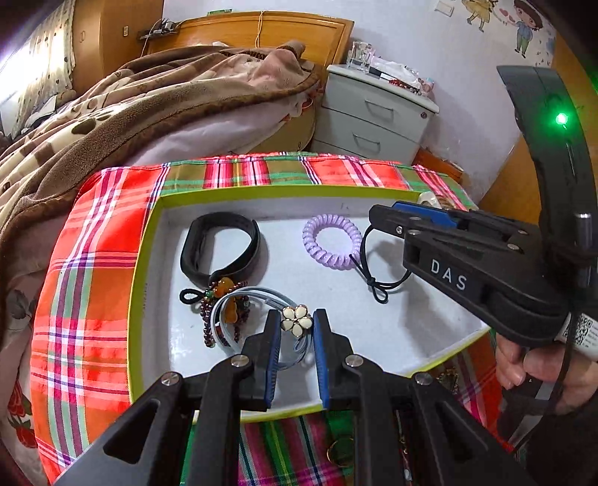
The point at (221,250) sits 16 cm from the camera.
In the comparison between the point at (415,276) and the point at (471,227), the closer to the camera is the point at (471,227).
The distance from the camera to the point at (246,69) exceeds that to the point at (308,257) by 46 cm.
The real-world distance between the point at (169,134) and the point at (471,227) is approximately 43 cm.
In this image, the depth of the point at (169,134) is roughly 31 cm.
